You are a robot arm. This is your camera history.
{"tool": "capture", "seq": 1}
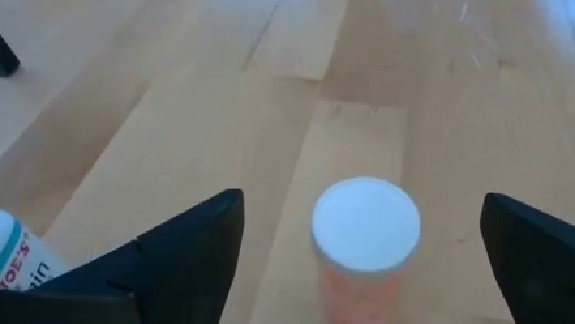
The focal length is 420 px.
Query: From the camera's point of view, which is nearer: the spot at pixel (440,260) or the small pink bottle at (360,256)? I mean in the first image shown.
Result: The small pink bottle at (360,256).
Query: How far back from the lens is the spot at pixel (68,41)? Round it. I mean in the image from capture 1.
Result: Around 28 cm.
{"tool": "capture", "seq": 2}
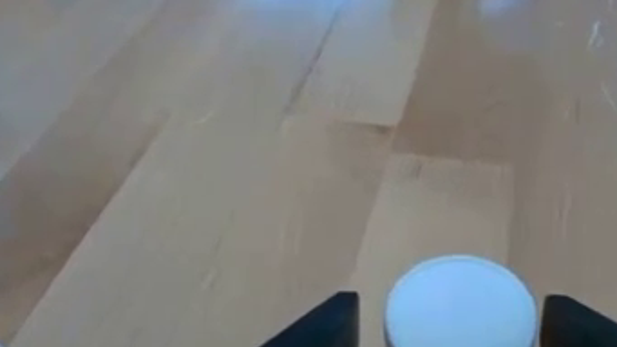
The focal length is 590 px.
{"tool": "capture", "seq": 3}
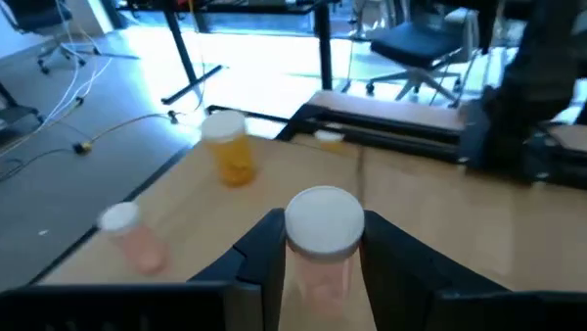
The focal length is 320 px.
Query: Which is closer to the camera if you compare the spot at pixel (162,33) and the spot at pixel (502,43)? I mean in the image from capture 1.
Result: The spot at pixel (502,43).
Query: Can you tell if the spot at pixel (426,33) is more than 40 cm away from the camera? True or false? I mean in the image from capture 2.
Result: False.
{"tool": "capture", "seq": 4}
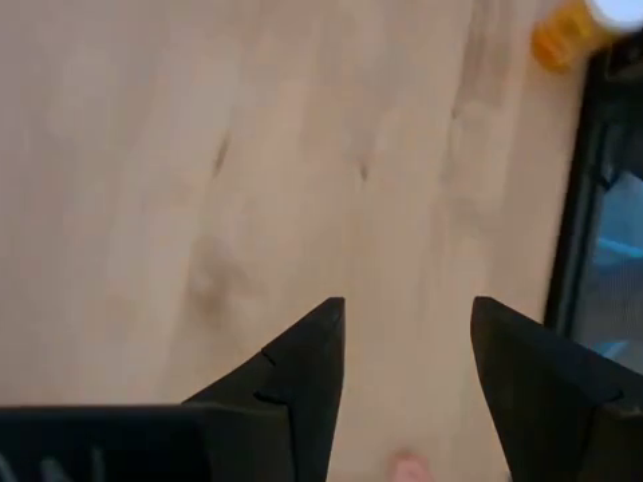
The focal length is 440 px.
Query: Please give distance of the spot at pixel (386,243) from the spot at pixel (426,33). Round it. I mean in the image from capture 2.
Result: Around 13 cm.
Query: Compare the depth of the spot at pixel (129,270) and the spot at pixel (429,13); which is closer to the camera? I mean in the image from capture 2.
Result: The spot at pixel (129,270).
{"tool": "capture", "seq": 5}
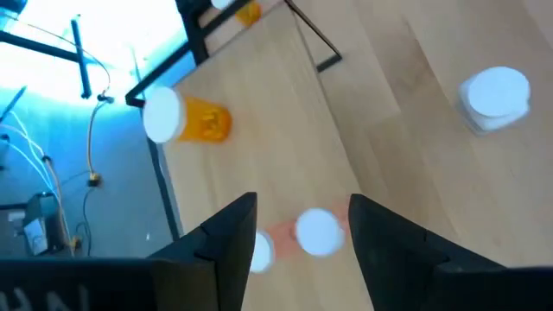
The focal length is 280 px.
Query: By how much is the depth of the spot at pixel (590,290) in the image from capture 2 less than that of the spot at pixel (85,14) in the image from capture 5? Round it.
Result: 237 cm.
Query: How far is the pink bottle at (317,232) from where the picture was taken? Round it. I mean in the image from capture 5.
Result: Around 16 cm.
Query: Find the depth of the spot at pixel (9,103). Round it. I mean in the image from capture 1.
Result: Around 24 cm.
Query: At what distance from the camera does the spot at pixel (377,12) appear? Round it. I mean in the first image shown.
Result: Around 27 cm.
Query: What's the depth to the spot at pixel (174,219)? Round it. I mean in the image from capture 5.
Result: Around 187 cm.
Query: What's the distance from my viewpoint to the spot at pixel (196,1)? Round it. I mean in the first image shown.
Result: Around 30 cm.
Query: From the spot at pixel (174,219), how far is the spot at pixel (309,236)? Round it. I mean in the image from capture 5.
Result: Around 189 cm.
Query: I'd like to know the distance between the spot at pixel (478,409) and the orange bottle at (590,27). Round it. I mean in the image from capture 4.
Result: Around 25 cm.
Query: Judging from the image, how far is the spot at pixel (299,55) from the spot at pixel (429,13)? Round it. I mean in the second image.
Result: Around 7 cm.
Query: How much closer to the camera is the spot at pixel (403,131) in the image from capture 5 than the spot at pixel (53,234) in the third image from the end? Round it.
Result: 146 cm.
